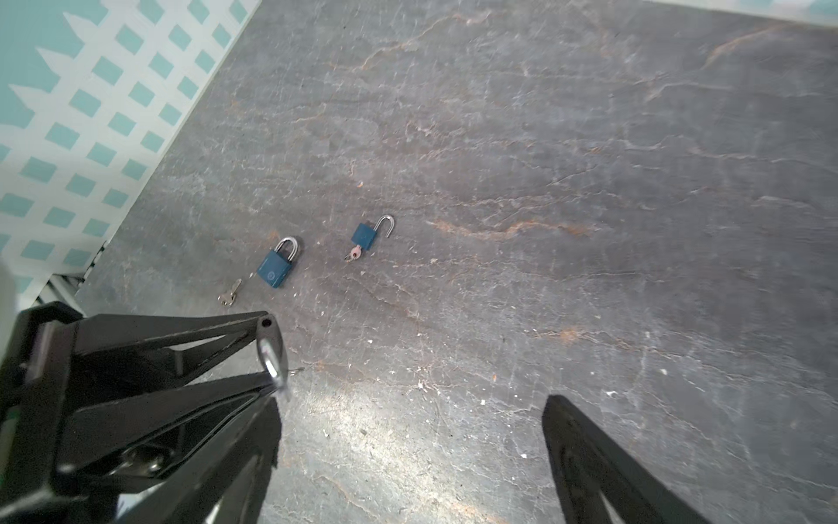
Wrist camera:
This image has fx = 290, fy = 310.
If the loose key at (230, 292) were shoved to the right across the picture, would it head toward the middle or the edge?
The middle

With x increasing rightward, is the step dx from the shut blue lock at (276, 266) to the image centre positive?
Yes

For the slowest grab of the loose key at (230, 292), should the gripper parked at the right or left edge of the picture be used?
Right

